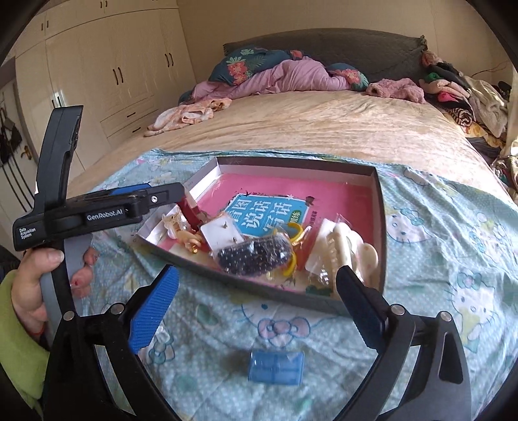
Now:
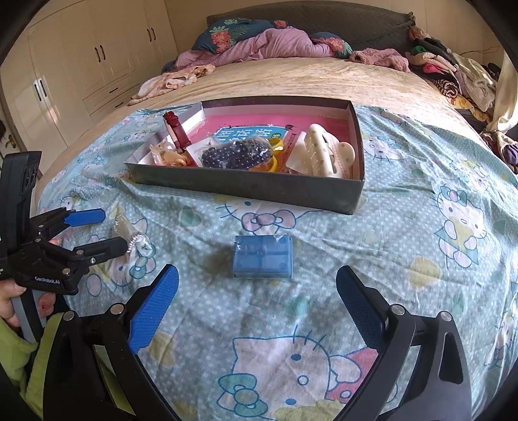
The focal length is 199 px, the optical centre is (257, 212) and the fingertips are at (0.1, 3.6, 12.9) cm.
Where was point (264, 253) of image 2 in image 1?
[277, 370]
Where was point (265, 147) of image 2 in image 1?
[285, 250]
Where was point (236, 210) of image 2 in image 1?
[253, 314]
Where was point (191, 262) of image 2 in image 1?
[208, 358]
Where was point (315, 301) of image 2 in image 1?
[319, 399]
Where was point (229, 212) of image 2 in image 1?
[245, 316]
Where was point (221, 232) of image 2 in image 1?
[238, 336]
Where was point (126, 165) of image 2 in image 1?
[138, 234]
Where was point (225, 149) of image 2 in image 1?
[242, 250]
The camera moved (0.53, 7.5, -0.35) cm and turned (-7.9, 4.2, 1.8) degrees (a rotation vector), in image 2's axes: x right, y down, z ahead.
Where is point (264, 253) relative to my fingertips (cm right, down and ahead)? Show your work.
In image 1: (277, 370)
Lens distortion: too large to triangulate
Depth: about 13.9 cm
Right of the camera = (x - centre x) * depth / focal length = (264 - 257) * 13.9 / 199 = 0.5 cm
Down from the camera = (y - centre y) * depth / focal length = (253 - 212) * 13.9 / 199 = 2.9 cm
Offset = (right, down, depth) - fingertips = (0.5, 2.9, 13.9) - (0.1, 3.6, 12.9) = (0.4, -0.7, 1.0) cm
Between the fingers? maybe
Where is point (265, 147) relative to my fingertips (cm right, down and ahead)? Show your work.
In image 1: (285, 250)
Lens distortion: small
Without the rotation = (285, 250) rotated by (7.9, -4.2, -1.8) degrees = (271, 221)
Parallax in y = 221 - 147 = 74 px
Pixels from centre = 221 - 212 = 9 px
Depth = (focal length * move down - pixels from centre * move ahead) / parallax = (199 * 7.5 - 9 * (-0.35)) / 74 = (1492.5 - (-3.15)) / 74 = 1495.65 / 74 = 20.2 cm
Right of the camera: about 0.9 cm
Down from the camera: about -6.8 cm
Offset = (right, down, depth) - fingertips = (0.9, -6.8, 20.2) - (0.1, 3.6, 12.9) = (0.8, -10.4, 7.3) cm
Between the fingers? no
